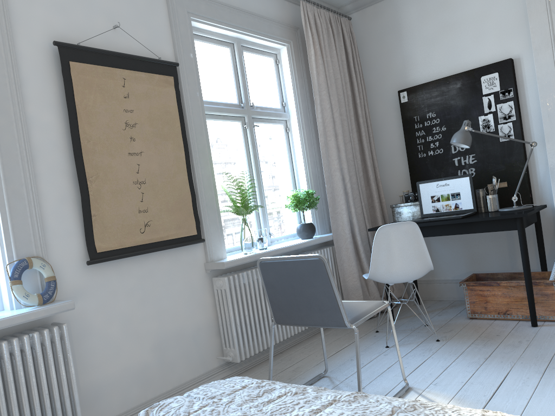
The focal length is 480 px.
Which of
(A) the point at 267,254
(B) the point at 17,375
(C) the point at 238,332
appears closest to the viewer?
(B) the point at 17,375

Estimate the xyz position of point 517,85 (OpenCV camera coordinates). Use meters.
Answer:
(1.87, -1.02, 3.75)

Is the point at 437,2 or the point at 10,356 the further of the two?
the point at 437,2

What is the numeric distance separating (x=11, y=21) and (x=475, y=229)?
304cm

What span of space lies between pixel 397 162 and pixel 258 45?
1.64 metres

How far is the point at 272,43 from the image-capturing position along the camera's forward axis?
3.87 metres

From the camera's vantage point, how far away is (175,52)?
3.04 meters

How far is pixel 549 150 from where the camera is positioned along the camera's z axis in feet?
11.5

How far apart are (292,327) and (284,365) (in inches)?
13.8

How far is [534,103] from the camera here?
369cm

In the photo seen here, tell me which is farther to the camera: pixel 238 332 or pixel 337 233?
pixel 337 233

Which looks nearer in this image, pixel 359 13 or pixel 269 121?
pixel 269 121

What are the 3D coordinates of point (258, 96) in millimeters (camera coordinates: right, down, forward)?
(-149, -965, 3841)

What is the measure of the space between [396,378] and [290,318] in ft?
2.45

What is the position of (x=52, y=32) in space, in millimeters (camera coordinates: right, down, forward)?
(-1143, -935, 2440)

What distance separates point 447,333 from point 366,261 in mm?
910

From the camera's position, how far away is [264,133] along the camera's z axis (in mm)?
3845

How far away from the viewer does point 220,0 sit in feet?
11.2

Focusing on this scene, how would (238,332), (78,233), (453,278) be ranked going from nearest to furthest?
(78,233) < (238,332) < (453,278)

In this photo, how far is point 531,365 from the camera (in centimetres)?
255

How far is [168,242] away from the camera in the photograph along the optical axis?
9.24 feet

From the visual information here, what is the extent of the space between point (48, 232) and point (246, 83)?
6.48 ft

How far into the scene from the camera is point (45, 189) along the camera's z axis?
7.65 ft
